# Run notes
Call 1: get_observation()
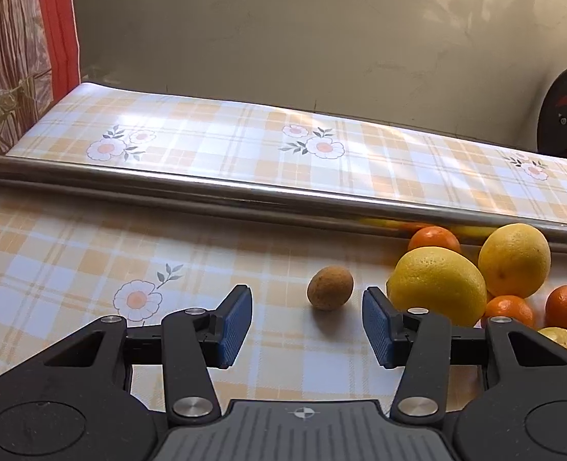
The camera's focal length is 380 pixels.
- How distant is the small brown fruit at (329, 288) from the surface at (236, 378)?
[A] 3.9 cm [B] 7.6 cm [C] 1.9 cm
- B
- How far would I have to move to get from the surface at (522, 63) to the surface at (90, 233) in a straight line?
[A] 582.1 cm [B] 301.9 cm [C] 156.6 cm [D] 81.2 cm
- C
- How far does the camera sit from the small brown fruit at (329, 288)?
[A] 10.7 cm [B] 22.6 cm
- B
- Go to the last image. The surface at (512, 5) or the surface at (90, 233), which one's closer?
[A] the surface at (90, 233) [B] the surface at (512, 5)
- A
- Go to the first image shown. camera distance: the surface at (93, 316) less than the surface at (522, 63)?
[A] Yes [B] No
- A
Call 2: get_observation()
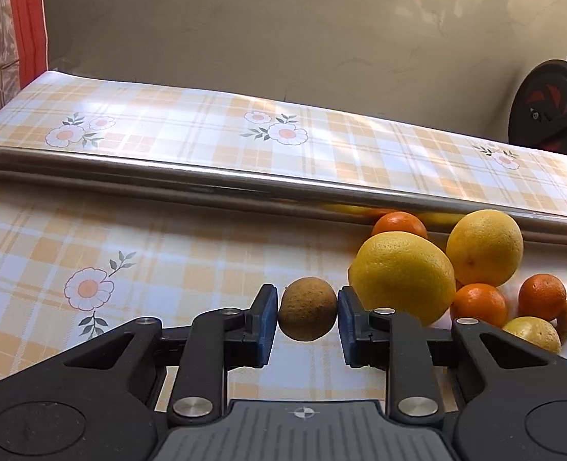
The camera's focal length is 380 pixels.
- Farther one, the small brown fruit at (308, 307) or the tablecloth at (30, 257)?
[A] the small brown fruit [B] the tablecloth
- B
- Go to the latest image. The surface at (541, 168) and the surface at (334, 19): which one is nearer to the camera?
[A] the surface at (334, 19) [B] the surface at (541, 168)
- B
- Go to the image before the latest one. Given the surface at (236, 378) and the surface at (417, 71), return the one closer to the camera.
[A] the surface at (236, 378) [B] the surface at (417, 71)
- A
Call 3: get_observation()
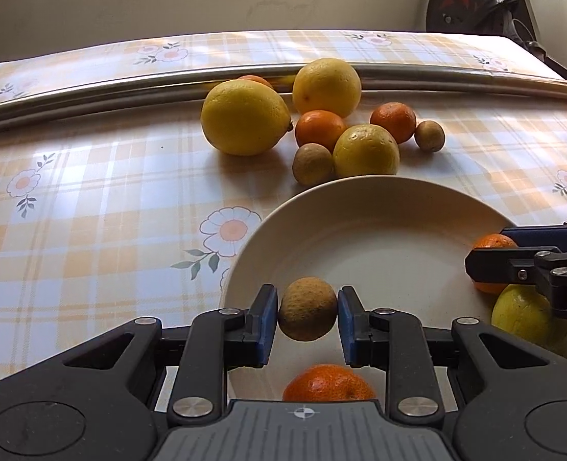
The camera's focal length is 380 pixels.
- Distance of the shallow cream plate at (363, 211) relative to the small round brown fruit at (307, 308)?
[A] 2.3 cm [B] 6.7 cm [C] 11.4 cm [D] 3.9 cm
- C
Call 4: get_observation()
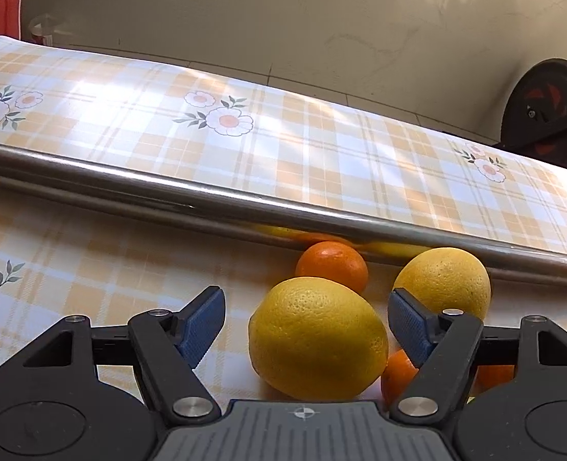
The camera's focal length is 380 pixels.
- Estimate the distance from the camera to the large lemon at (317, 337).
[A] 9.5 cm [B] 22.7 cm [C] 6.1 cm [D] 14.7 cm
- D
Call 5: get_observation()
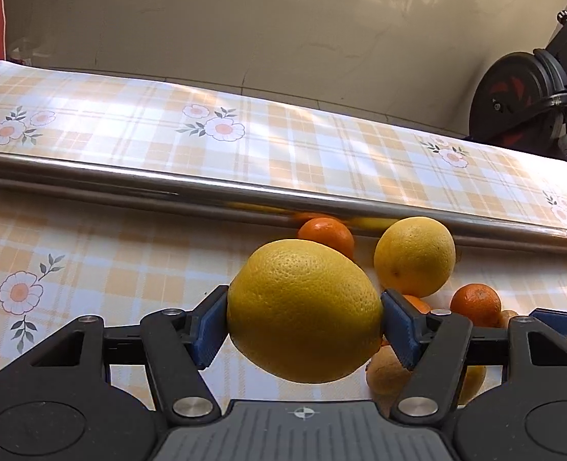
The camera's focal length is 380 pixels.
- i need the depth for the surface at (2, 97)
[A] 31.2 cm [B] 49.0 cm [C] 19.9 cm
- A
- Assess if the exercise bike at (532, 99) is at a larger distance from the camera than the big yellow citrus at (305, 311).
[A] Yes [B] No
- A
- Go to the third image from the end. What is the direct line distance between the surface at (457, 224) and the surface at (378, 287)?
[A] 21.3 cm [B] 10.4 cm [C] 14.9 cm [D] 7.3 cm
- D
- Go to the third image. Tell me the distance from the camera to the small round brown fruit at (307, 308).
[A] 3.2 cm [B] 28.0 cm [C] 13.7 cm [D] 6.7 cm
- C
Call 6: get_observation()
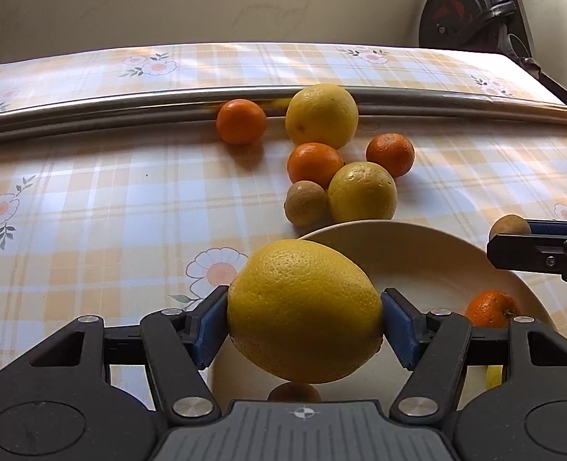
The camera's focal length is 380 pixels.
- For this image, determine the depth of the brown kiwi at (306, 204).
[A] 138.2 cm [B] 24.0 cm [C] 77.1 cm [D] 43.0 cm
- B
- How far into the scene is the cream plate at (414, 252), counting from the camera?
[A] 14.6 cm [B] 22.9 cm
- B
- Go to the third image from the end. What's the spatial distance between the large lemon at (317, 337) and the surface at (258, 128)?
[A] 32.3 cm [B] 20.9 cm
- B
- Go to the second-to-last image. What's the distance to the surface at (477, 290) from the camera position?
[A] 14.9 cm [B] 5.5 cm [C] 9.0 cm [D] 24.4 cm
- D
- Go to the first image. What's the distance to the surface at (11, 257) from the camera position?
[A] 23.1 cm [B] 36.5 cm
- A
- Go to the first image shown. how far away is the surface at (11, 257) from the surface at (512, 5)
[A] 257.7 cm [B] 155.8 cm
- B
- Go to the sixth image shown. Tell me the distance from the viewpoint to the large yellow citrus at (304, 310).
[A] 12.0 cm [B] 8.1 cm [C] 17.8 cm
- A
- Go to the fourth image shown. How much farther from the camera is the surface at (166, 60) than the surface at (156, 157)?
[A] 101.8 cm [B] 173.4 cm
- A
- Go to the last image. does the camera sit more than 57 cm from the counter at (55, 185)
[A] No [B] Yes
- A
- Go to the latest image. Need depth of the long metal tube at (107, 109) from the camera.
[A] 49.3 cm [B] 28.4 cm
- B
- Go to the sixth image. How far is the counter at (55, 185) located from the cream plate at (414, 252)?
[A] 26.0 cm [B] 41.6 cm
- A
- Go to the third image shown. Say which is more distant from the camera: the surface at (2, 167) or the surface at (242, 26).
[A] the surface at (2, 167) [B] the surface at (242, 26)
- B
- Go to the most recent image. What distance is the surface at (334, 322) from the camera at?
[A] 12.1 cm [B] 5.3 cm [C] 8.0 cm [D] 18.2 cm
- A
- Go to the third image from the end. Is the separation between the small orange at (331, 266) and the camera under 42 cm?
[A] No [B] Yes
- B
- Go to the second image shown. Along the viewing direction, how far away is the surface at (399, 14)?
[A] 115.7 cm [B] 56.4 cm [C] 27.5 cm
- A
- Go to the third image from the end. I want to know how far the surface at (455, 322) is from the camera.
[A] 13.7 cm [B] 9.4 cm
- B
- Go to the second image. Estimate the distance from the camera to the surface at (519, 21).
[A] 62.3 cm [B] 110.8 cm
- B
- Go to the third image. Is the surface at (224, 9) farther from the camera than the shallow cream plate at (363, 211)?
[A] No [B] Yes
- B
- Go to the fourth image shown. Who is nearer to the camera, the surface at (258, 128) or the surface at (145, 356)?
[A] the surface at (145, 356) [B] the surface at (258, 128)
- A
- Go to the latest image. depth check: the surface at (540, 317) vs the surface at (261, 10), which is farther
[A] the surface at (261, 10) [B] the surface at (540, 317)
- A
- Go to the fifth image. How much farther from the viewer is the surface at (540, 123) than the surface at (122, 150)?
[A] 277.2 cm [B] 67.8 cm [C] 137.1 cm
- B
